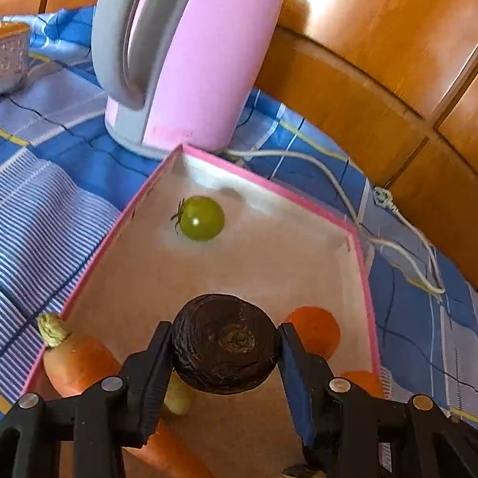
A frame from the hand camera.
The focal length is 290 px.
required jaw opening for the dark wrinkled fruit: 40 mm
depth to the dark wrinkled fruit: 98 mm
